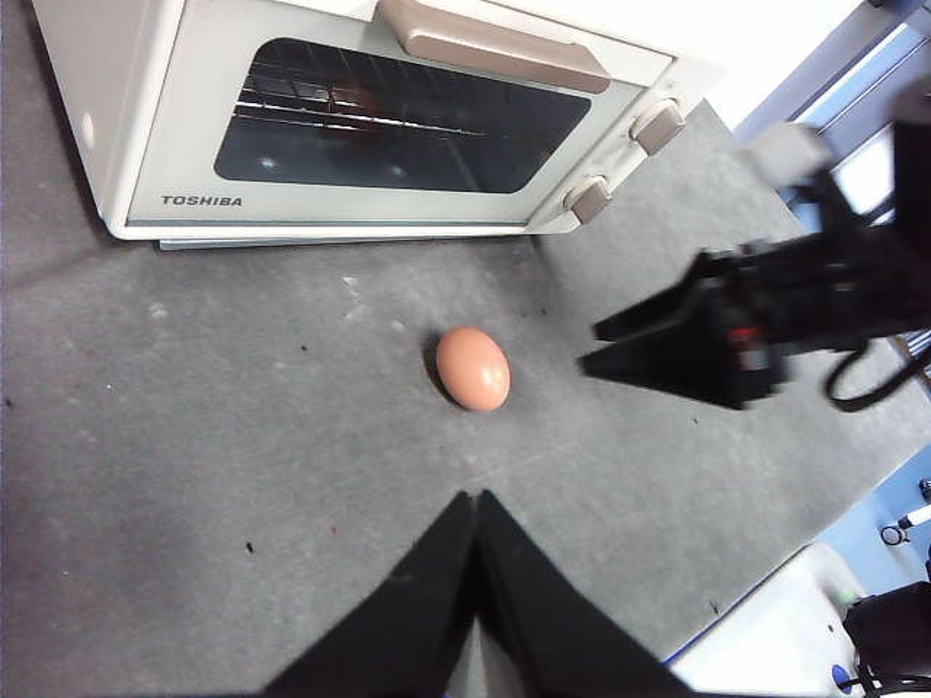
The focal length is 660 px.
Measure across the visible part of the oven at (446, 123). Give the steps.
True span ≈ 37.1 cm
Edges: (70, 123), (684, 123)
Span in the image = 684 - 70 = 614 px
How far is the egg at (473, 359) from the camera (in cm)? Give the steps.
True span ≈ 5.5 cm
Edges: (473, 327), (473, 410)
Span in the image = 410 - 327 = 83 px
Depth = focal length * true span / span in the image = 660 * 5.5 / 83 = 43.7 cm
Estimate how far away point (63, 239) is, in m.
0.35
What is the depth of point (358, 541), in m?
0.35
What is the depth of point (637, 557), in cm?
44.9
